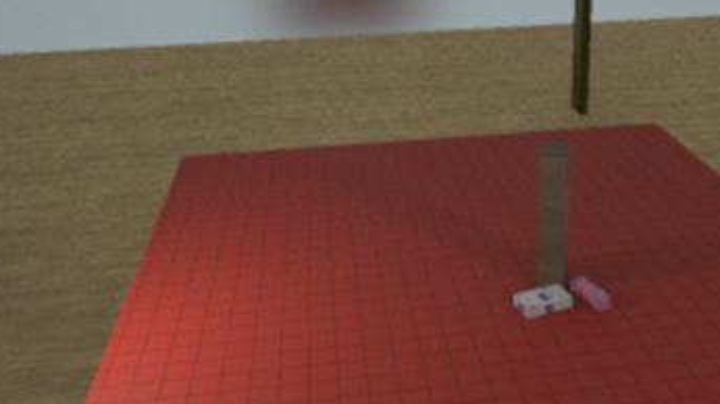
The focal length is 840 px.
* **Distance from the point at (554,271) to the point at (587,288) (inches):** 1.7 inches
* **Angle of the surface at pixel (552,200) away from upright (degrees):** 0 deg
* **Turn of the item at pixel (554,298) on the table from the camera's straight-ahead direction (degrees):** 72 deg
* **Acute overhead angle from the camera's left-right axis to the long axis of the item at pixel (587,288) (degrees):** 67 deg
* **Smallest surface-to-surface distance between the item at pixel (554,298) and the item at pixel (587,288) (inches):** 0.7 inches
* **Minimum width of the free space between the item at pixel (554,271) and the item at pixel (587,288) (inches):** 0.3 inches
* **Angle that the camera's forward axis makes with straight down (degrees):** 66 deg
